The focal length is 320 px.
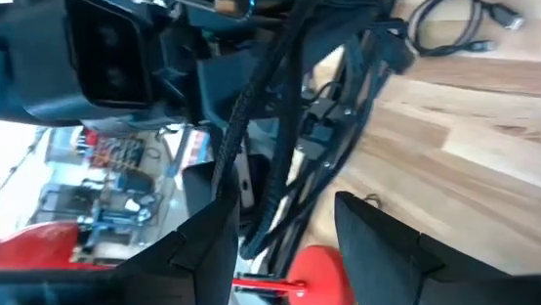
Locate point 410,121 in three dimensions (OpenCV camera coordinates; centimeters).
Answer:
(22.5, -4.9, 50.9)

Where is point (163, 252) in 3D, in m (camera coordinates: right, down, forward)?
(-0.021, 0.020, 0.063)

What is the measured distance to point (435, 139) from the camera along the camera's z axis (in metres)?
0.465

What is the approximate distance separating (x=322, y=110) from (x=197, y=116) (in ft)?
1.674

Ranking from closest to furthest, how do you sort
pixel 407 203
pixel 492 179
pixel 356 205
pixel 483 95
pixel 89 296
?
pixel 89 296
pixel 356 205
pixel 492 179
pixel 483 95
pixel 407 203

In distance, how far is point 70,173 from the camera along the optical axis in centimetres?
482.9

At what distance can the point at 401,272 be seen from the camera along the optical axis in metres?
0.064

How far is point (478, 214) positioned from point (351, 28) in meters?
0.360

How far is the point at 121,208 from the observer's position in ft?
16.996

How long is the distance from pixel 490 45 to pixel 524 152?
0.152m

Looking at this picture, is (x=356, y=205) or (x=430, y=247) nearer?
(x=430, y=247)

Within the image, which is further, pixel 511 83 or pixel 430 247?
pixel 511 83

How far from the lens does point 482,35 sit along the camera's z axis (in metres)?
0.436

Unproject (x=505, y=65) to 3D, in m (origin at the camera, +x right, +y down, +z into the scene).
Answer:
(0.299, -0.111, 0.402)

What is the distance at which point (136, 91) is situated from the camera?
0.154 meters

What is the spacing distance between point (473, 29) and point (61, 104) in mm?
515

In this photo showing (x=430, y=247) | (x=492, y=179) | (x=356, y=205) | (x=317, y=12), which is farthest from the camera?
(x=492, y=179)

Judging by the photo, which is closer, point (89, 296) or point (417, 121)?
point (89, 296)

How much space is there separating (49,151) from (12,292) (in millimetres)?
5687

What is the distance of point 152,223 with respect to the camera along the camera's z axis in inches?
213.71

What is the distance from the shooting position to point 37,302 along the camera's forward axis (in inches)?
1.37

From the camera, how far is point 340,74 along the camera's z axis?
67.1 centimetres

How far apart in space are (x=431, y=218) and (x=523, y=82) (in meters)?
0.204
